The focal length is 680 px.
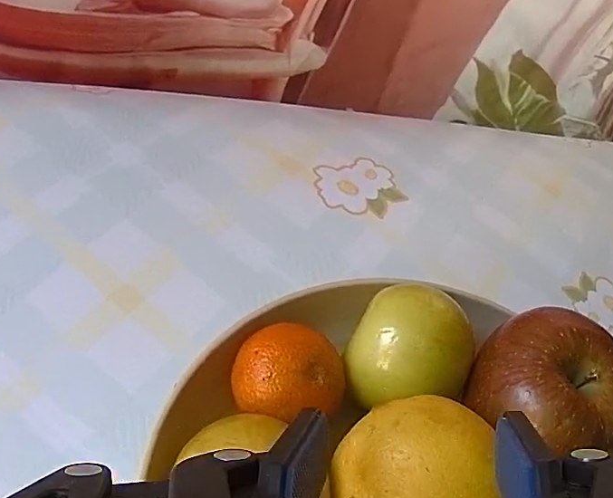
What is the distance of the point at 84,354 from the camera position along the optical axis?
22.8cm

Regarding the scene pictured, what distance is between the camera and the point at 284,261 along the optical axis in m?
0.280

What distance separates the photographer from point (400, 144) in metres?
0.352

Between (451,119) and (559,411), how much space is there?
35.7cm

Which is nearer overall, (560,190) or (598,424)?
(598,424)

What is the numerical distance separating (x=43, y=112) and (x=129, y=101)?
0.146ft

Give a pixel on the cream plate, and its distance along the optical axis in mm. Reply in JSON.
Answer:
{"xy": [168, 423], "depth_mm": 193}

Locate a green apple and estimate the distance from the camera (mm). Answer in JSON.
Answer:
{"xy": [409, 346], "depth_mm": 214}

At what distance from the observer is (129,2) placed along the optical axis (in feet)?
1.219

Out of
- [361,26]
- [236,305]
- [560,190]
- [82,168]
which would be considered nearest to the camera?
[236,305]

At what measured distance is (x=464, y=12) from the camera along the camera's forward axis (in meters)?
0.437

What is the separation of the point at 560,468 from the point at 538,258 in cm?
23.7

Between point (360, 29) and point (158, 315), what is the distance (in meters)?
0.268

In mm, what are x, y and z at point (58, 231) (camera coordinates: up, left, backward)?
(7, 98, -256)

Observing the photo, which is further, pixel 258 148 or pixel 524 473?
pixel 258 148

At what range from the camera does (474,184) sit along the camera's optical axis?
347 mm

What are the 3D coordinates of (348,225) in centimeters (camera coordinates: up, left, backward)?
(1.0, -1.8, -30.2)

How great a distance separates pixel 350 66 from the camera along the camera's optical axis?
1.509 ft

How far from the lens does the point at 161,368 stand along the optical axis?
9.20 inches

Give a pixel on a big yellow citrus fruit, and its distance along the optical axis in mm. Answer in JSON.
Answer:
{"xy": [423, 493], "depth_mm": 170}

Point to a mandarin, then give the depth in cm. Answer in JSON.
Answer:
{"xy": [289, 369], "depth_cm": 20.5}
